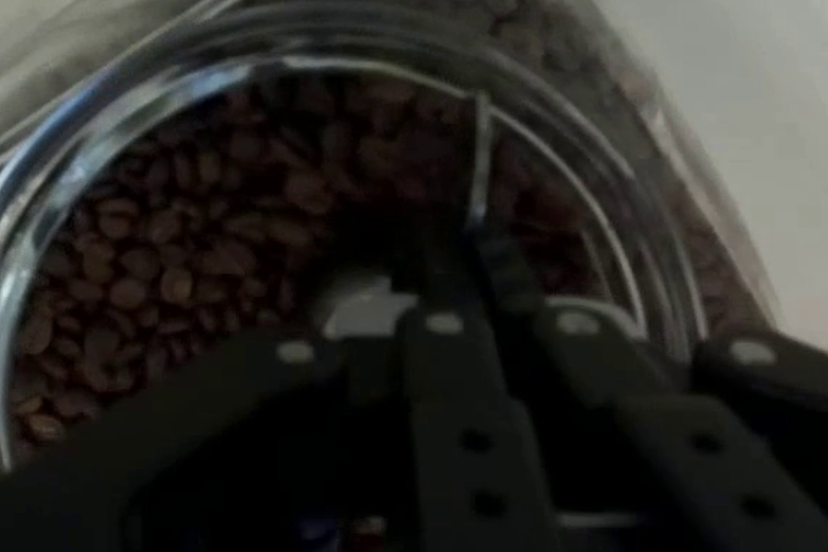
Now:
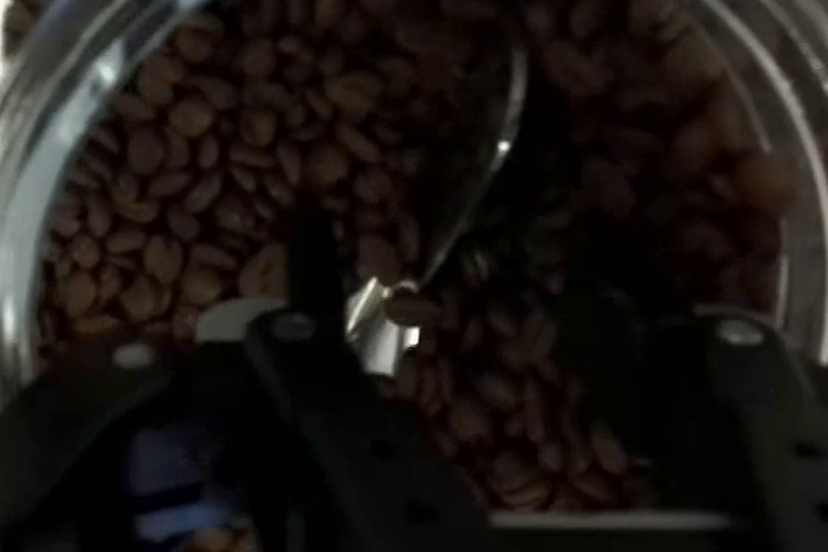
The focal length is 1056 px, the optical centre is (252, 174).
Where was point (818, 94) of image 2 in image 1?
[562, 139]
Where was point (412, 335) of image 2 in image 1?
hidden
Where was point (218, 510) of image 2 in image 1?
on the gripper
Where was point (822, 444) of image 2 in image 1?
on the gripper
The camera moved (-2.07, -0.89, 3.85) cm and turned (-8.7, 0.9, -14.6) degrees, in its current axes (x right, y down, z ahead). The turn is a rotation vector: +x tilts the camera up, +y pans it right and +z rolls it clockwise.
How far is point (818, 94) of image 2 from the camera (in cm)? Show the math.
Same point in image 1: (562, 139)
Lens distortion: small
Without the rotation = (562, 139) rotated by (8.7, -0.9, 14.6) degrees = (567, 57)
Parallax in x = 567 - 818 = -251 px
Pixels from centre = 567 - 252 = 315 px
Depth = (focal length × move right - pixels from centre × move ahead) / parallax = (1056 × (-2.07) - 315 × 3.85) / (-251) = (-2185.92 - 1212.75) / (-251) = -3398.67 / (-251) = 13.5 cm
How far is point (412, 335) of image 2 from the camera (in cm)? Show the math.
Same point in image 1: hidden, so can't triangulate
Depth by eye ≈ 18.9 cm
